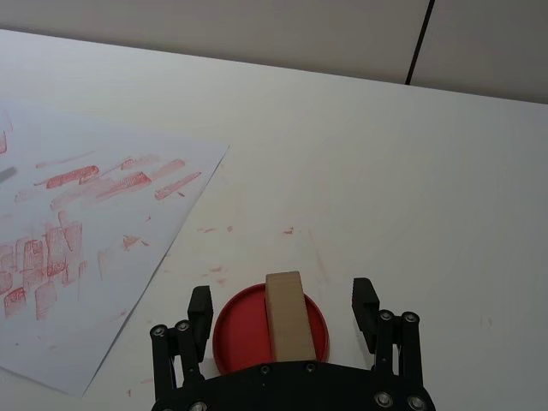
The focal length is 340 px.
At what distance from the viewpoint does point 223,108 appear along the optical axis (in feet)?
1.130

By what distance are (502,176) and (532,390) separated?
0.172 metres

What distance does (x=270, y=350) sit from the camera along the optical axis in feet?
0.631

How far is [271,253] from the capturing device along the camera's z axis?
25.0cm

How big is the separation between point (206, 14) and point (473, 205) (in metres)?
0.352

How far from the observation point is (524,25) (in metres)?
0.313

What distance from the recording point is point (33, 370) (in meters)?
0.199

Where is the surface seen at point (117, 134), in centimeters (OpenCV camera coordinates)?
(-15.1, -6.7, 32.0)

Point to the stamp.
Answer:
(287, 321)

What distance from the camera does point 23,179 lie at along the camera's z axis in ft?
0.944

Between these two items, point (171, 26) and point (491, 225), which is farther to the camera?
point (171, 26)

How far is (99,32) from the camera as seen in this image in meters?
0.441

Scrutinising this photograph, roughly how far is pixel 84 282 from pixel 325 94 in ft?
0.936

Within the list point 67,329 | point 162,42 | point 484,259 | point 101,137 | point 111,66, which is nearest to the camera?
point 67,329

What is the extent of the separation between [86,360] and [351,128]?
0.285 metres

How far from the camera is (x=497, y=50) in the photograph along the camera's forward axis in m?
0.332

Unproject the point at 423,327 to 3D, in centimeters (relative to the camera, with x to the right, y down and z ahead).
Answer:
(9.6, 8.0, 21.8)

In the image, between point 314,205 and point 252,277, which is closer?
point 252,277
